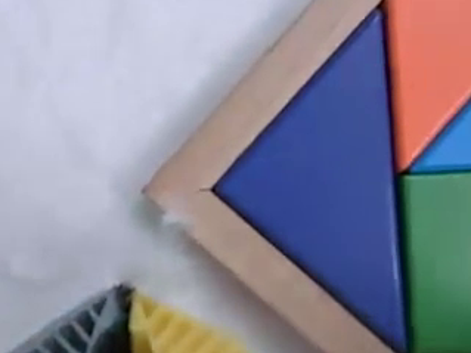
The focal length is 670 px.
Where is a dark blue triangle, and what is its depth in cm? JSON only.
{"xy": [324, 186], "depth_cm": 13.5}
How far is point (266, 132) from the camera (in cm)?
13.6
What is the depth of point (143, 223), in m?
0.14
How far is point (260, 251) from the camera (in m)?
0.13
